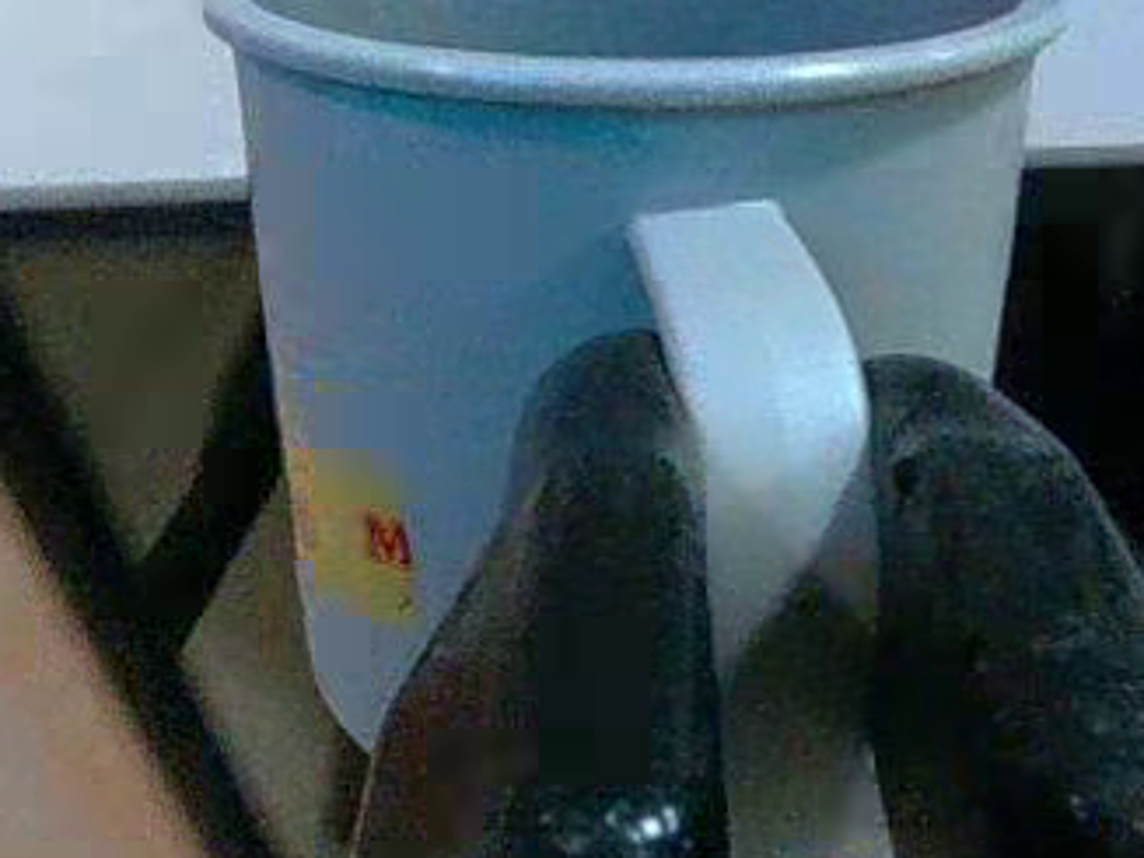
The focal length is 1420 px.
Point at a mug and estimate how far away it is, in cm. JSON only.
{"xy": [537, 141], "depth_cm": 10.0}
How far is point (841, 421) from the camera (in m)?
0.081
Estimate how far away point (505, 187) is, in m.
0.102
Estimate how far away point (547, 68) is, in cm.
9.8
